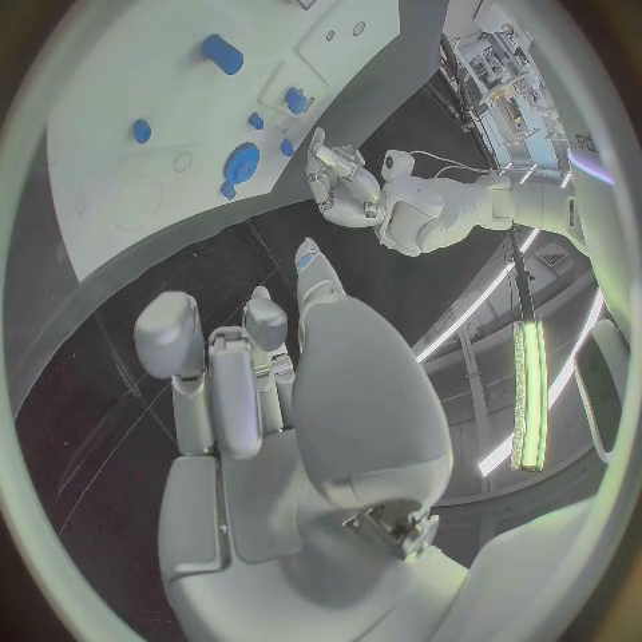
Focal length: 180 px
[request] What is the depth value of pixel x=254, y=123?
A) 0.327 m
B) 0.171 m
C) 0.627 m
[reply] B) 0.171 m
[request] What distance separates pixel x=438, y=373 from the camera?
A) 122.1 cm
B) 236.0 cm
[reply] B) 236.0 cm
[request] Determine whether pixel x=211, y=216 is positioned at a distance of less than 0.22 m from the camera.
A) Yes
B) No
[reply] B) No
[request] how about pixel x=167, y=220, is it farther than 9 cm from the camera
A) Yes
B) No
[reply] A) Yes
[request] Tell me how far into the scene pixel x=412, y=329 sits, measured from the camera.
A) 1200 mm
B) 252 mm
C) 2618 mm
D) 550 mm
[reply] A) 1200 mm
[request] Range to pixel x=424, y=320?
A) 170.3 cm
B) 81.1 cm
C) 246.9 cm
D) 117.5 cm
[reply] D) 117.5 cm
